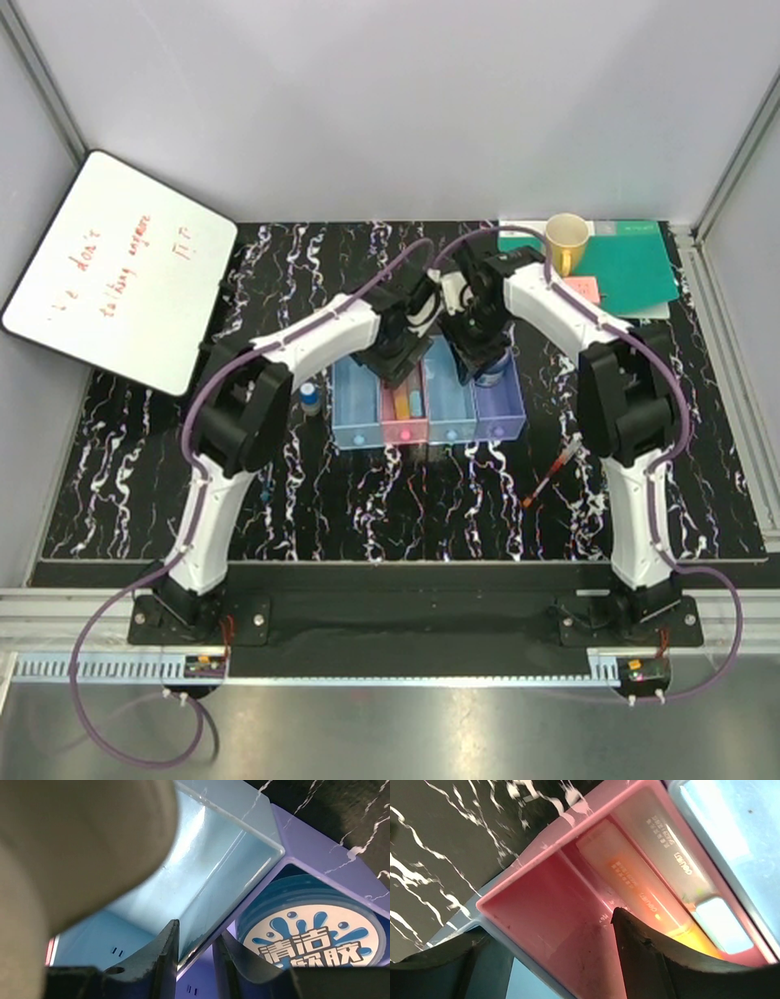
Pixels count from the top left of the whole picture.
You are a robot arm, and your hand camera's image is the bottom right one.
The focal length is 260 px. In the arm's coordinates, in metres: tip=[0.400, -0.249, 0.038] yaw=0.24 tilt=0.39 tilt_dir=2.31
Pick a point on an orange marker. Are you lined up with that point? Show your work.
Orange marker: at (675, 932)
Going straight down, the gripper lands at: (568, 910)
Error right in the image ≈ 0.064 m
Error up in the image ≈ -0.015 m
Image right, in the arm's axes = (cos(yaw), sin(yaw)) = (cos(0.24), sin(0.24)) = (0.971, 0.238)
Image up, in the arm's axes = (-sin(yaw), cos(yaw)) = (-0.238, 0.971)
Move = error right · image right + error up · image up = 0.064 · (0.971, 0.238) + (-0.015) · (-0.238, 0.971) = (0.066, 0.001) m
Target = tip + move = (0.400, -0.249) + (0.066, 0.001) = (0.466, -0.248) m
Distance to move = √(0.066² + 0.001²) = 0.066 m
Lined up (within 0.02 m)? 0.066 ≥ 0.02, so no
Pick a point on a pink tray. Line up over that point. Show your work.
Pink tray: at (551, 915)
Going straight down, the gripper lands at: (568, 910)
Error right in the image ≈ -0.004 m
Error up in the image ≈ 0.014 m
Image right, in the arm's axes = (cos(yaw), sin(yaw)) = (cos(0.24), sin(0.24)) = (0.971, 0.238)
Image up, in the arm's axes = (-sin(yaw), cos(yaw)) = (-0.238, 0.971)
Move = error right · image right + error up · image up = -0.004 · (0.971, 0.238) + 0.014 · (-0.238, 0.971) = (-0.007, 0.013) m
Target = tip + move = (0.400, -0.249) + (-0.007, 0.013) = (0.393, -0.236) m
Distance to move = √((-0.007)² + 0.013²) = 0.015 m
Lined up before moving (within 0.02 m)? 0.015 < 0.02, so yes
